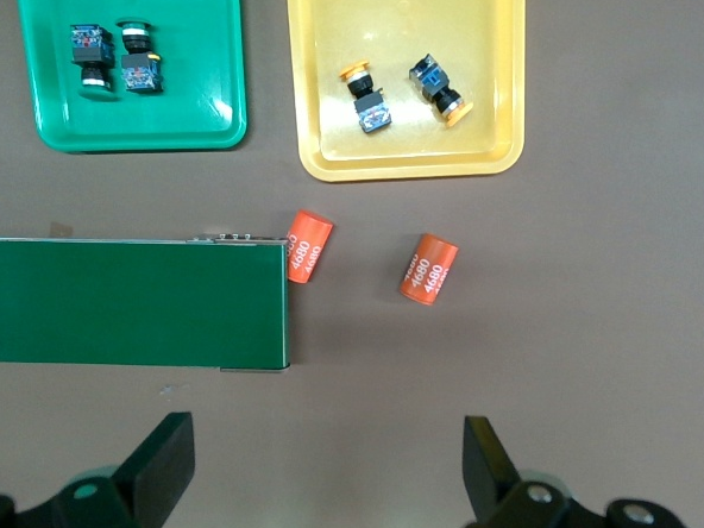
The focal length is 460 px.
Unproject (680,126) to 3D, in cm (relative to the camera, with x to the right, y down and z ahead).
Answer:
(39.9, -16.7, 54.1)

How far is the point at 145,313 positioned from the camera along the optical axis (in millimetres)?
544

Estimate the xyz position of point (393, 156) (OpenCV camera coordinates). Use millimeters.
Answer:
(51, -132, 563)

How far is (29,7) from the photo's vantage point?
0.535m

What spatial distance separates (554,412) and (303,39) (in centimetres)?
57.4

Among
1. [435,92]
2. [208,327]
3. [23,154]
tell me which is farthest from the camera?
[23,154]

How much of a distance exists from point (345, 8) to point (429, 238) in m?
0.288

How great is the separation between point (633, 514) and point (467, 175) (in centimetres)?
50.4

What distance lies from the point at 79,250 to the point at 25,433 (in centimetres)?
31.9

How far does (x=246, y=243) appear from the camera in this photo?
528mm

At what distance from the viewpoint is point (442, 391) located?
0.621 metres

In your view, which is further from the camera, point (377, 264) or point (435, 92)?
point (377, 264)

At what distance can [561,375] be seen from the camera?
0.609 meters

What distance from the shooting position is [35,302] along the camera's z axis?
0.547 m

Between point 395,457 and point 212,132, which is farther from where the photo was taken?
point 395,457

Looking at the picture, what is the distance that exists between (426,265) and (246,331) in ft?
0.745

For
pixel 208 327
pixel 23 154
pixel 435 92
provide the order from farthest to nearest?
1. pixel 23 154
2. pixel 208 327
3. pixel 435 92

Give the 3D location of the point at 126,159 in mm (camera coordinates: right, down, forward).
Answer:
(-282, -130, 579)

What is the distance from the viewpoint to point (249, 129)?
1.853ft

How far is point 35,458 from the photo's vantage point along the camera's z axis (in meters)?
0.664

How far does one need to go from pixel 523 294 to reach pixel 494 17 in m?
0.338

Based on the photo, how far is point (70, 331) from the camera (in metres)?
0.551
